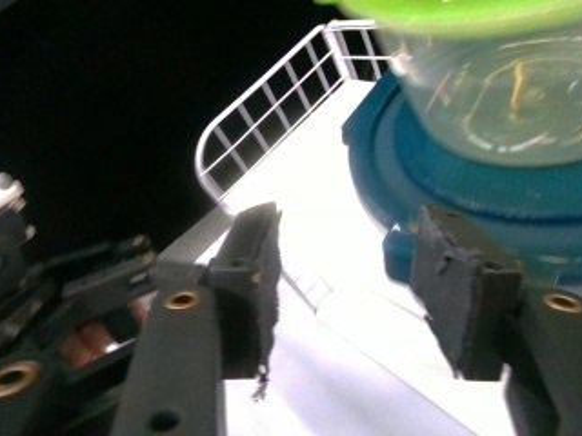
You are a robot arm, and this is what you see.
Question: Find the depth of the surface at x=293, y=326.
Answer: 0.442 m

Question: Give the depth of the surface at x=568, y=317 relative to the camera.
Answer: 0.064 m

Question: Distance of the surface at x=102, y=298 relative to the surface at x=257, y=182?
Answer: 0.147 m

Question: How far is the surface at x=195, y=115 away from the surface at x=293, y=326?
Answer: 0.929 m

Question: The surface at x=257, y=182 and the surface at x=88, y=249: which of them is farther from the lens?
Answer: The surface at x=257, y=182

